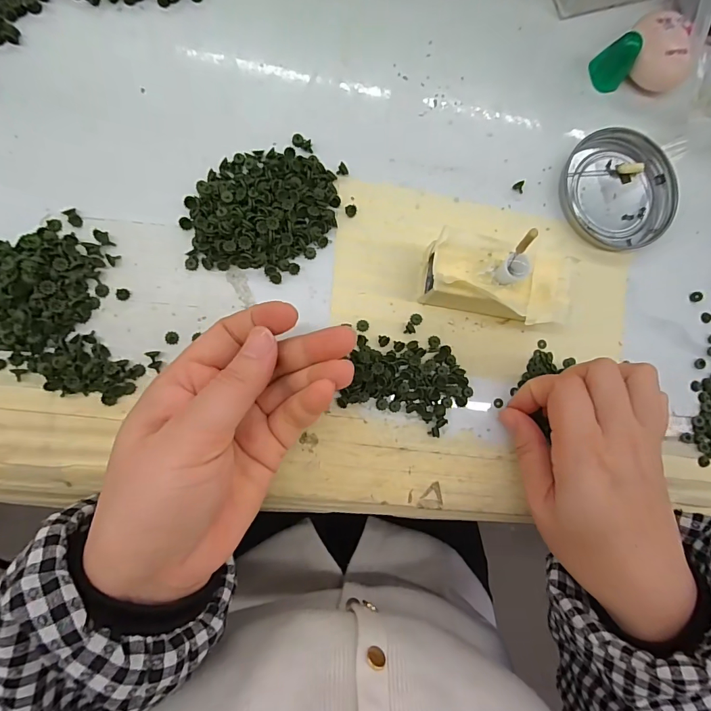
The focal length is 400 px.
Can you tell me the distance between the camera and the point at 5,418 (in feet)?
0.708

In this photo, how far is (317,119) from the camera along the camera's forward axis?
0.840ft

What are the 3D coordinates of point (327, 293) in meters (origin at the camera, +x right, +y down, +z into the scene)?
(-0.016, -0.037, 0.246)

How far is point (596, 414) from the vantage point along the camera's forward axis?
0.675 feet

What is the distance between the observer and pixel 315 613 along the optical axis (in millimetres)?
230

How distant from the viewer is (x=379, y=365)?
234 millimetres

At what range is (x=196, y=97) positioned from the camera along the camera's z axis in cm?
25.1

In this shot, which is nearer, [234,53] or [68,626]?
[68,626]

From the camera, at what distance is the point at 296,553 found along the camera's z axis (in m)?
0.327

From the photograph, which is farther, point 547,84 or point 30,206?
point 547,84

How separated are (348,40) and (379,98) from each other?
42mm

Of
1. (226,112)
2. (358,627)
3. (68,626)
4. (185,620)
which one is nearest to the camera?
(68,626)

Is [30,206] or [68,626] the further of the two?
[30,206]

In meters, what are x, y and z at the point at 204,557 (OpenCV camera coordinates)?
(-0.064, 0.087, 0.173)

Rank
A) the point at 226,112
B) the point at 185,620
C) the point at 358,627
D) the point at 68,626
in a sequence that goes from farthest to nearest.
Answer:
1. the point at 226,112
2. the point at 358,627
3. the point at 185,620
4. the point at 68,626

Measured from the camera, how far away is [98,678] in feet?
0.478

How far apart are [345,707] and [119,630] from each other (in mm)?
108

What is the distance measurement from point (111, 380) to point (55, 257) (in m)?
0.072

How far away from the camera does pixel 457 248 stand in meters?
0.222

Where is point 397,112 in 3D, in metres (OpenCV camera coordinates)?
(0.027, -0.154, 0.263)

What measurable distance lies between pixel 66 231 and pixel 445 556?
1.204ft

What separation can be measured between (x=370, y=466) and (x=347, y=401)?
0.136 ft

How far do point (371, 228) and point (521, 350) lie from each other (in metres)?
0.122
